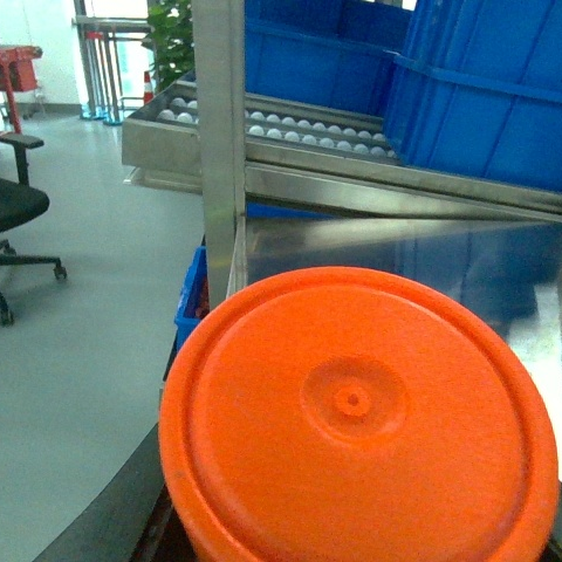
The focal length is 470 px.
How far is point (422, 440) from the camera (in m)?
0.062
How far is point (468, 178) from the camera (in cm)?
77.1
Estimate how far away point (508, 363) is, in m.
0.066
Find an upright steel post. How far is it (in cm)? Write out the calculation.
Location: (221, 130)
Opposite edges: (200, 153), (244, 153)
Span in pixels = 244 - 200 = 44 px
True span: about 6.3 cm
Distance = focal length * true span / span in pixels = 470 * 6.3 / 44 = 67.3 cm
